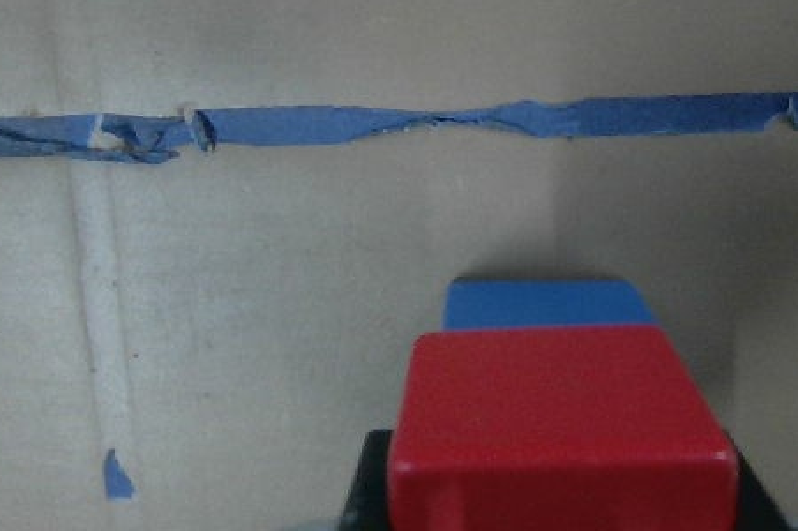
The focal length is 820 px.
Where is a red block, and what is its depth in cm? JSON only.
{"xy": [562, 464], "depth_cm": 11.5}
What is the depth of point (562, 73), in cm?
20.8
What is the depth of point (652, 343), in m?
0.151
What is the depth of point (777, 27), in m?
0.206
